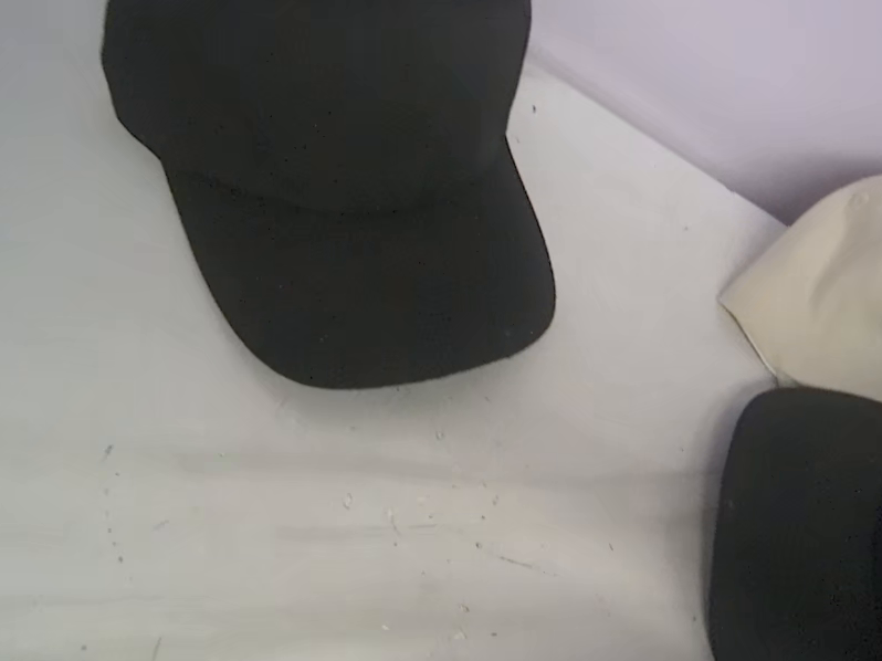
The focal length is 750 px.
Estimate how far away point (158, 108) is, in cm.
31.5
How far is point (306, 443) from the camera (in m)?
0.32
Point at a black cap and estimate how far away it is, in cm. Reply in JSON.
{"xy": [317, 29], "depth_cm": 29.9}
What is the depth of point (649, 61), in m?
0.45
